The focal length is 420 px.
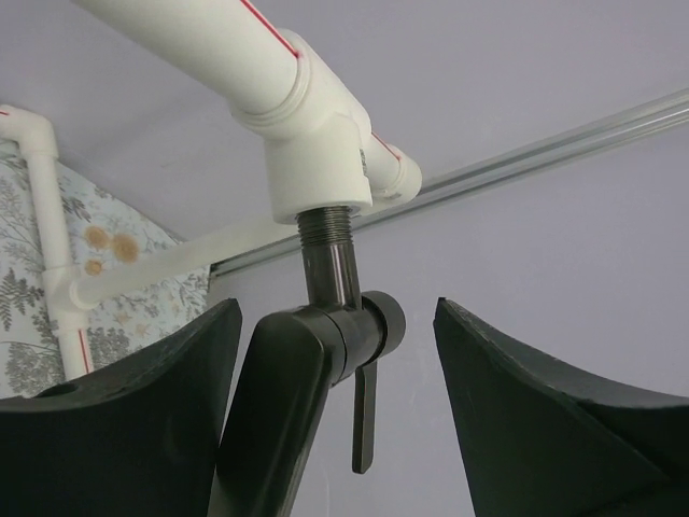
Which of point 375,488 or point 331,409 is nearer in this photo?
point 375,488

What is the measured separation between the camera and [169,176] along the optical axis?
21.36 inches

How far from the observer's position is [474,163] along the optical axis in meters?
0.572

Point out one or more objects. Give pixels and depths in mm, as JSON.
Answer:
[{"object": "long tube spout", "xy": [323, 355], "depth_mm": 117}]

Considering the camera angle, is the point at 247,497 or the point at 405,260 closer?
the point at 247,497

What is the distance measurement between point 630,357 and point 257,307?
49.5 cm

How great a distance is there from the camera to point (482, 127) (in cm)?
52.0

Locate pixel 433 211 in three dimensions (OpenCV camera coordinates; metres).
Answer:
(0.129, -0.069, 0.603)

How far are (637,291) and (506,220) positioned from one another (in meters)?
0.167

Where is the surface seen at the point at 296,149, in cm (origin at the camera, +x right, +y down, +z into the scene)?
(-1.5, -3.7, 14.0)

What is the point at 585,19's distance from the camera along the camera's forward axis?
0.410 metres

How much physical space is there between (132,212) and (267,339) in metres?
0.518

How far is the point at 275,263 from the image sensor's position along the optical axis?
69.3 cm

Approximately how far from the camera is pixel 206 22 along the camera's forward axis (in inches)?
3.52

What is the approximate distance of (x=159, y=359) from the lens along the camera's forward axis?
93mm

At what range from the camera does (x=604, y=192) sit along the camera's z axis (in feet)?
1.682

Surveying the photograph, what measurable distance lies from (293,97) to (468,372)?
93 mm
